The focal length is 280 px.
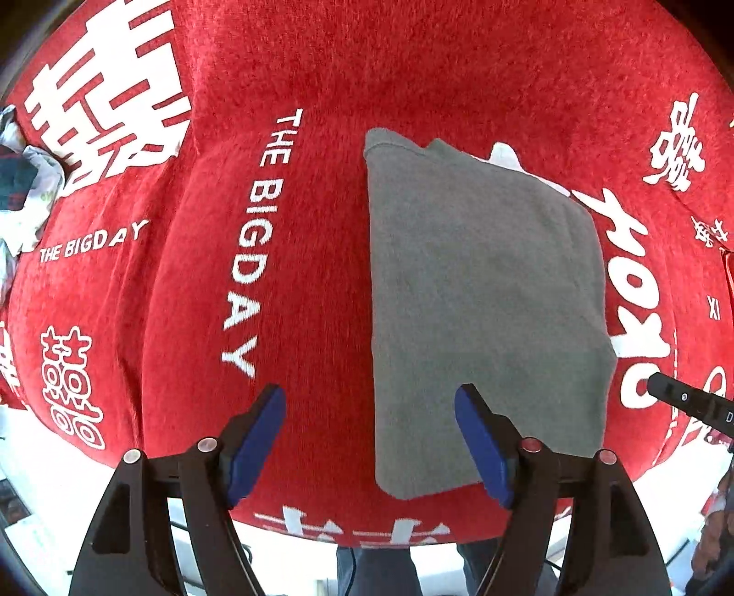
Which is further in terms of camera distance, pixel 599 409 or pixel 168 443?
pixel 168 443

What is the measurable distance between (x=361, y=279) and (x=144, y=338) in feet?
0.863

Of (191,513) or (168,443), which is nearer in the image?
(191,513)

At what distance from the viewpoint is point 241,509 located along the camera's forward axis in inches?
8.82

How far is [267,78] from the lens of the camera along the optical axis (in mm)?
221

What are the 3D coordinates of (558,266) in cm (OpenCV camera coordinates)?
(15.8, -3.8, 19.8)

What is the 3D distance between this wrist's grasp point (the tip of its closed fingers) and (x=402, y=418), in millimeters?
65

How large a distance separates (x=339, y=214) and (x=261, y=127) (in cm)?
18.1

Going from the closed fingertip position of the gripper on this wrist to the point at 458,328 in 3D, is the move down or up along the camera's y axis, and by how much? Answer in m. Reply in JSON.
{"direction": "up", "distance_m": 0.024}

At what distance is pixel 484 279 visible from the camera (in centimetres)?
19.1

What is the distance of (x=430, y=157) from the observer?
22.8 cm

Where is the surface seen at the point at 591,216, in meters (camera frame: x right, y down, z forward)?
(0.245, -0.106, 0.231)

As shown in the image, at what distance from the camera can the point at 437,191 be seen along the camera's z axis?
0.688ft

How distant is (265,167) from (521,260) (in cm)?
26.9

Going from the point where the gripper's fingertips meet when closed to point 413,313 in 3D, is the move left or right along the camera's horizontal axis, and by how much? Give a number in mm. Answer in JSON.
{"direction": "right", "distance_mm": 29}

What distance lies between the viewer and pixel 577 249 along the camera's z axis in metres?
0.207

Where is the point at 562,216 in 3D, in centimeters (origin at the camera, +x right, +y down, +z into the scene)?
(18.4, -9.2, 21.4)

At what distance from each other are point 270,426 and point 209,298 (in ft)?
0.631

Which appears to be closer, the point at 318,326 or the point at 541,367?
the point at 541,367

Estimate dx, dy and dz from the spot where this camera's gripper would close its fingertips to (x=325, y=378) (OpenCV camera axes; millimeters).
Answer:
(-36, 19, 94)

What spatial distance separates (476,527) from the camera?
8.82 inches

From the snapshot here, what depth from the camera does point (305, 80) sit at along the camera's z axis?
0.755 ft

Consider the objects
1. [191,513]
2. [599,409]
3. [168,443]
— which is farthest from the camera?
[168,443]

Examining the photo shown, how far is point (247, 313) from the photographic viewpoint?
0.232 m

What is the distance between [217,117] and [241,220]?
17.9 centimetres

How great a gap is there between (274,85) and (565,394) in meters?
0.422

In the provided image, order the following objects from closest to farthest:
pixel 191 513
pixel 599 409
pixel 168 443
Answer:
pixel 191 513, pixel 599 409, pixel 168 443
